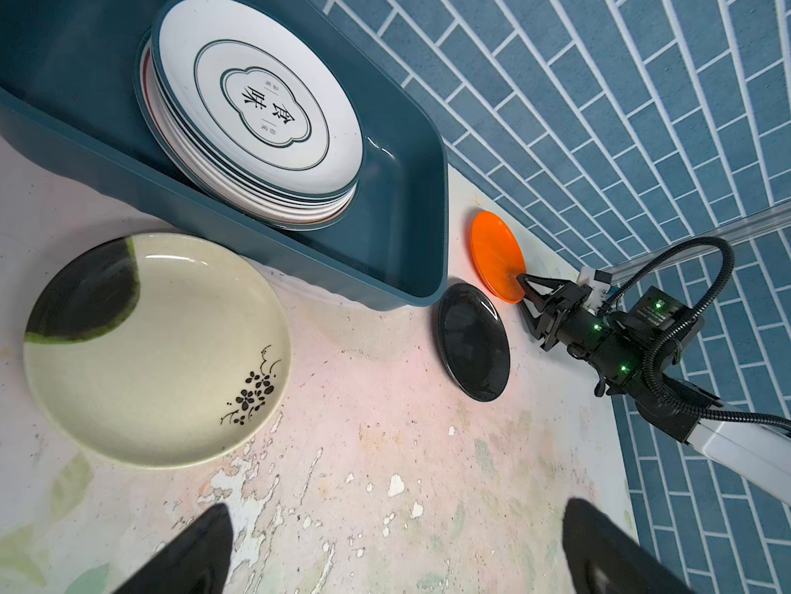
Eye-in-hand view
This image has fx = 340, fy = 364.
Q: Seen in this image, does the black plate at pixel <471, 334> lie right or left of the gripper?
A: right
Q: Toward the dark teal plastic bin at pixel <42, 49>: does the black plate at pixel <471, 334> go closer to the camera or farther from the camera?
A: closer
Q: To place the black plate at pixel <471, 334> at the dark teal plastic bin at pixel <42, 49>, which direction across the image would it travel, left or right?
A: left
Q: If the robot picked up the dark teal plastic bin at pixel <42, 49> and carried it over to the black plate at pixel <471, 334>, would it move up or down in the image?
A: down
